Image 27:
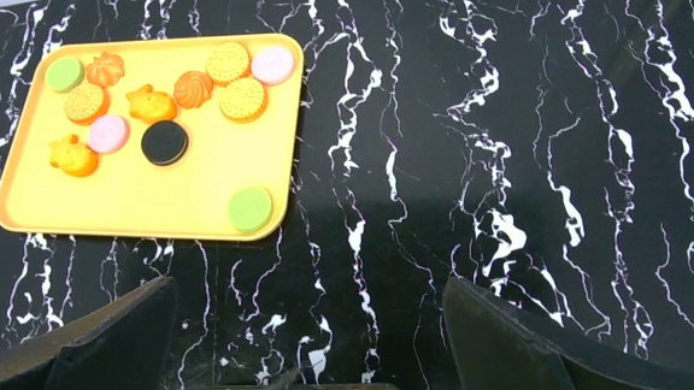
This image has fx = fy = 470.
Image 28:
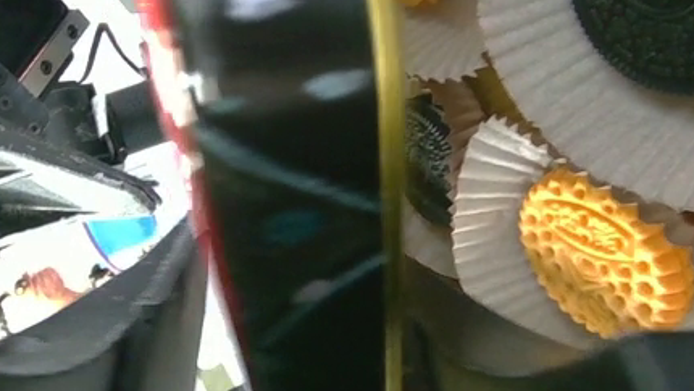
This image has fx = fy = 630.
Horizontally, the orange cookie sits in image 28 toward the right.
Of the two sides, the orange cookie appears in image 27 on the left.
